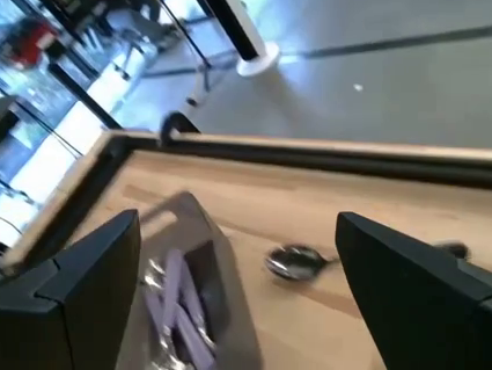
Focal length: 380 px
range to the black spoon at column 293, row 261 from gripper tips: 27.6 centimetres
tool-frame planar TCP move to the lilac handle at column 196, row 342: left 2.6 centimetres, down 24.0 centimetres
axial distance tip to the lilac handle at column 196, row 342: 18.5 centimetres
